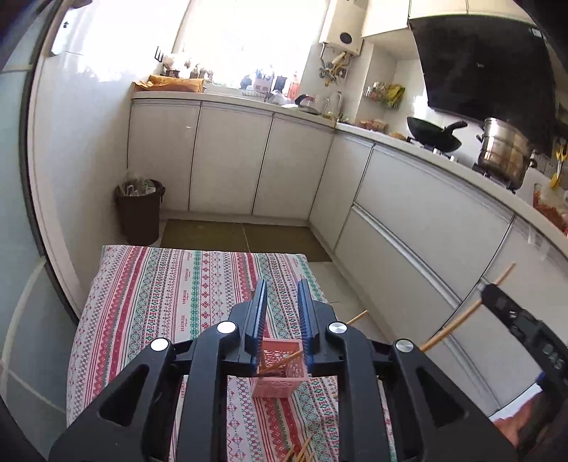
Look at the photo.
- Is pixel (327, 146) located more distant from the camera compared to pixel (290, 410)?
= Yep.
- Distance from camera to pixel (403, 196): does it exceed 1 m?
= Nope.
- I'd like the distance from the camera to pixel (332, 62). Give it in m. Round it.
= 1.4
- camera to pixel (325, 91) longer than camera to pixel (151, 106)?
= Yep.
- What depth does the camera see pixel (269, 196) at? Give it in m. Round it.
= 1.4
